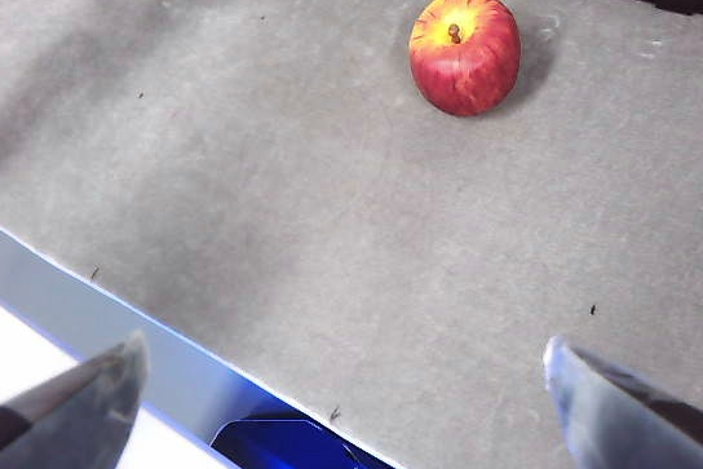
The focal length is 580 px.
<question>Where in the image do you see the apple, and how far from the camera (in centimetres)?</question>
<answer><464, 52>, 34.7 centimeters</answer>
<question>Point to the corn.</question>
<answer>I'd need a view that shows the corn, and this one doesn't.</answer>
